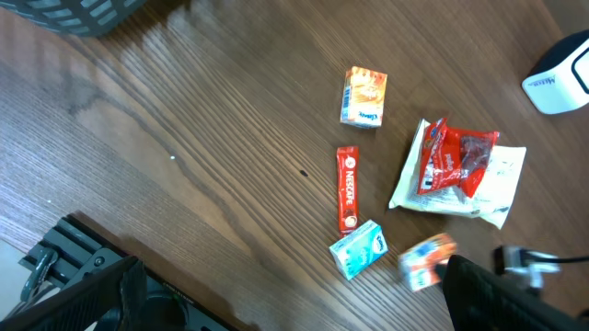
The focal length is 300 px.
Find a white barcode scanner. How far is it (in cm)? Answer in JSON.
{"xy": [555, 85], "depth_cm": 47.7}
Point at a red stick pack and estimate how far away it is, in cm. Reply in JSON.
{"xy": [348, 154], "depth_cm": 41.3}
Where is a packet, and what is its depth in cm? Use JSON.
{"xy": [363, 101], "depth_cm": 39.7}
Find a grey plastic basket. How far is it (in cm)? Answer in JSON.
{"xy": [83, 17], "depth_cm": 26.7}
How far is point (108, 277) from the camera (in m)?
0.077
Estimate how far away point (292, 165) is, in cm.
40.2
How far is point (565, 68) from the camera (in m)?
0.463
